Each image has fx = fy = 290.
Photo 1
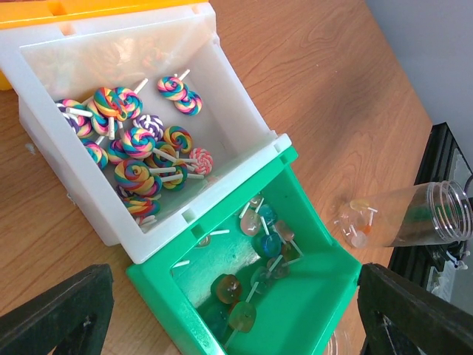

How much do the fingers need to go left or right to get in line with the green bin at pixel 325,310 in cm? right by 6.4 cm
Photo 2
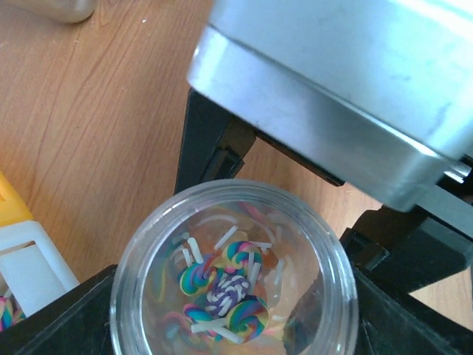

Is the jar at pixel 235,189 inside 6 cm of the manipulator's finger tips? yes
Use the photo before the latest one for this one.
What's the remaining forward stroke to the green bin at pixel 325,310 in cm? approximately 7.5 cm
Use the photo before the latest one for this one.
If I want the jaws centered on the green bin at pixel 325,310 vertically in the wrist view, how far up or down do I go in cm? down by 10.0 cm
